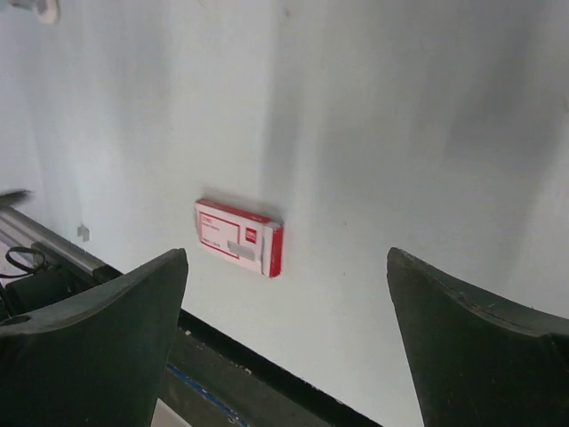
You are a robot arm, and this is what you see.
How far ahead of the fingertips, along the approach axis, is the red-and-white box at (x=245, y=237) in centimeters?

About 5.9 centimetres

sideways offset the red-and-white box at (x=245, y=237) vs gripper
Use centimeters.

Left by 2.8 centimetres

